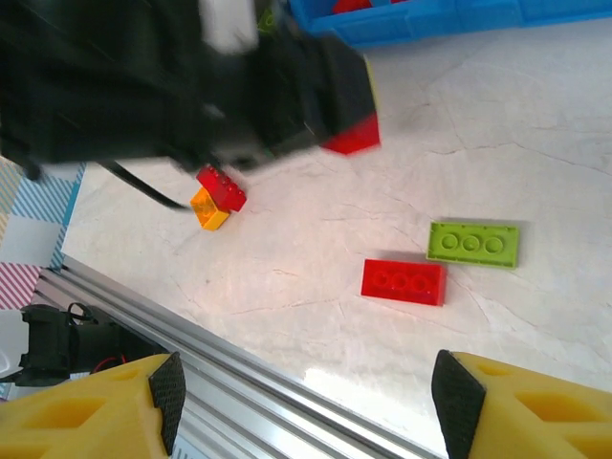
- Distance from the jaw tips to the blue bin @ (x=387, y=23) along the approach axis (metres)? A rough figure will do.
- 0.31 metres.
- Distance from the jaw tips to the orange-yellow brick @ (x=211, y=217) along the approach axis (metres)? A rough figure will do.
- 0.33 metres.
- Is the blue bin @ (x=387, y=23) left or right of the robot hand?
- Right.
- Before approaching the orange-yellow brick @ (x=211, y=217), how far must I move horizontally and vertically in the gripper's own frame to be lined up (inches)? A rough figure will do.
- Left: 4 inches / down: 4 inches.
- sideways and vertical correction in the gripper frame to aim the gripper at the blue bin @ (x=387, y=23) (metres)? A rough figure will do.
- Right: 0.07 metres / up: 0.09 metres.
